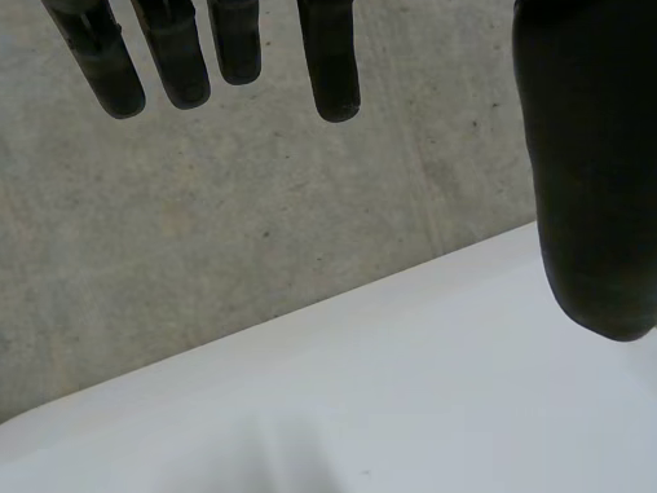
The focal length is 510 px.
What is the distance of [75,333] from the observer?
0.569 metres

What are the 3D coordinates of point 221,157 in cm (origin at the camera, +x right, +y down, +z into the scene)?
(-12.5, -10.5, 59.3)

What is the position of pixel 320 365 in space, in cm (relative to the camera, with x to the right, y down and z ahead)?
(-0.7, 10.2, 44.2)

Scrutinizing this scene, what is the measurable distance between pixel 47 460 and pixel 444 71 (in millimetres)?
598

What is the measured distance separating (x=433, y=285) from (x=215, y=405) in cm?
26.7

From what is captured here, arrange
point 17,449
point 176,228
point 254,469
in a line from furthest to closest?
point 176,228, point 17,449, point 254,469

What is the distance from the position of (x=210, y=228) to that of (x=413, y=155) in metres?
0.271

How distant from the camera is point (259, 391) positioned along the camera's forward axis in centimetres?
42.2

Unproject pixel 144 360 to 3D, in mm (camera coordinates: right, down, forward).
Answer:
(-212, 131, 588)

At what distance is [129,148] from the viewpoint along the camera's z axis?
569 millimetres

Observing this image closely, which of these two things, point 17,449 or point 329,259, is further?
point 329,259

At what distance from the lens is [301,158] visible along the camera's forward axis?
61.6 centimetres

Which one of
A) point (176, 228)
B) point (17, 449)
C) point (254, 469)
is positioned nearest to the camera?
point (254, 469)

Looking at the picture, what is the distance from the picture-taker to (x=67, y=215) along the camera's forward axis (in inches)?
22.00

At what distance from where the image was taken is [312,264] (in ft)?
2.060

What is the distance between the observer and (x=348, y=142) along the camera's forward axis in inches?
24.74

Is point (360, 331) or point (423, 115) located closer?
point (360, 331)

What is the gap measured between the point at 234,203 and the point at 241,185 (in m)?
0.023

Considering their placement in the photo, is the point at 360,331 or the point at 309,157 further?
the point at 309,157

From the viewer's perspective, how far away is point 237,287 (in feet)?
1.995

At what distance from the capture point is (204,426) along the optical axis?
1.266 feet

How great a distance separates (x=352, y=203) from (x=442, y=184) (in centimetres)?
12.6

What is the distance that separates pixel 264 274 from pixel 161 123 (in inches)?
8.38
